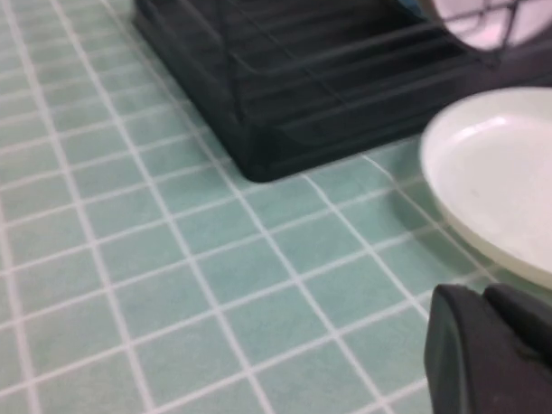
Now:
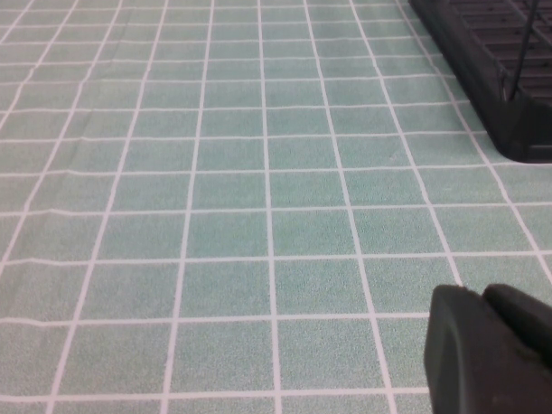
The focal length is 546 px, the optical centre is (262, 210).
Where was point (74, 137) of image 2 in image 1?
out of view
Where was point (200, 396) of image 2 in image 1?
out of view
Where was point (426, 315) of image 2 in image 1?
[208, 389]
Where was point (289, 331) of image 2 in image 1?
out of view
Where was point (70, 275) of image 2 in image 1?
out of view
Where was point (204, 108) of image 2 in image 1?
out of view
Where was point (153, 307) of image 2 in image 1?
out of view
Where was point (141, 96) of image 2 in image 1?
out of view
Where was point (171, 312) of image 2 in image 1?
out of view
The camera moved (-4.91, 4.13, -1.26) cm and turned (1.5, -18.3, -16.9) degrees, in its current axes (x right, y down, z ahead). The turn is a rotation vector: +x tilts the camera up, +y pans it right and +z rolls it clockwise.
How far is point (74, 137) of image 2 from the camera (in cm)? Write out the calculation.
In image 1: out of view, so can't triangulate
Depth by eye ≈ 40.7 cm
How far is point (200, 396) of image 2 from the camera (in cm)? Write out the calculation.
In image 1: out of view, so can't triangulate
Depth by eye ≈ 23.9 cm
